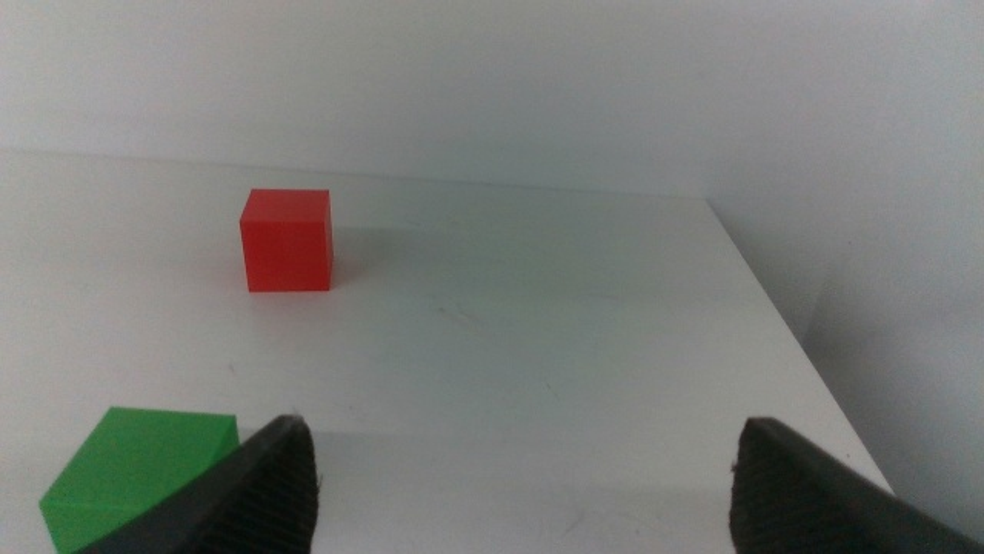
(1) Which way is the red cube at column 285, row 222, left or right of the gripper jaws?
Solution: Left.
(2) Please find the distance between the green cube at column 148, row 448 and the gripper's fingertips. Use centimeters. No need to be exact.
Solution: 21 centimeters.
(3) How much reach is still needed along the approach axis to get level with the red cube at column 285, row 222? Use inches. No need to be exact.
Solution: 12 inches.
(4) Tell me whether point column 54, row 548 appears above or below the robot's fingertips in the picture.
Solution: Below.
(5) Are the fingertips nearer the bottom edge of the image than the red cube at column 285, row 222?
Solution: Yes.
